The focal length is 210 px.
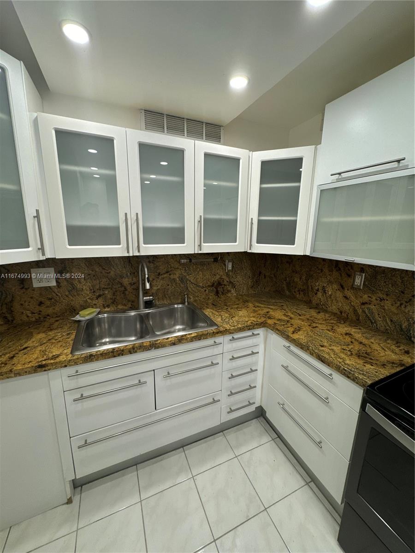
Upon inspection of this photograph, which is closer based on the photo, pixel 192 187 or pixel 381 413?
pixel 381 413

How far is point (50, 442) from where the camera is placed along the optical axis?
3.67ft

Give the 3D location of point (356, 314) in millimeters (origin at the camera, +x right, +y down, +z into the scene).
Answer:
(1112, 285, 1604)

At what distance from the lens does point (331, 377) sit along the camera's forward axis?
1.12 meters

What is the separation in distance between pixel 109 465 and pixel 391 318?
200cm

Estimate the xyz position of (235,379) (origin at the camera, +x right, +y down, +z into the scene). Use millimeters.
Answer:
(210, 760, 1588)

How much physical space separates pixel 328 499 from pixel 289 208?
1877mm

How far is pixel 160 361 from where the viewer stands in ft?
4.31

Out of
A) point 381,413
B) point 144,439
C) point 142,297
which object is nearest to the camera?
point 381,413

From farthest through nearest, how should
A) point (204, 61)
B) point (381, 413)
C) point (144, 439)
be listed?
point (144, 439)
point (204, 61)
point (381, 413)

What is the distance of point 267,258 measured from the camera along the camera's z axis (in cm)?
225

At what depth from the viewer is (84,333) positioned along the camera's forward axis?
56.5 inches

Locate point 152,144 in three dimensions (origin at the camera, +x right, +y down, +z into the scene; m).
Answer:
(-0.35, -0.85, 1.38)

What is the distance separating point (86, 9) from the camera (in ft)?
2.64

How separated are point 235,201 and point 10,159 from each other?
1.35m

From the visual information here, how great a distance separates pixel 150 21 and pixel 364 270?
1798mm

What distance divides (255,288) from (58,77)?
2.11 meters

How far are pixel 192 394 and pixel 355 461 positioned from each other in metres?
0.91

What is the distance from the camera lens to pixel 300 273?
2.06 meters

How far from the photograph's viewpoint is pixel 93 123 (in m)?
1.23

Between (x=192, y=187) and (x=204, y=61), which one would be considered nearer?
(x=204, y=61)

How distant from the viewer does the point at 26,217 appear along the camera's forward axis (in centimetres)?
113

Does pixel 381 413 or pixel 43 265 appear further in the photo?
pixel 43 265
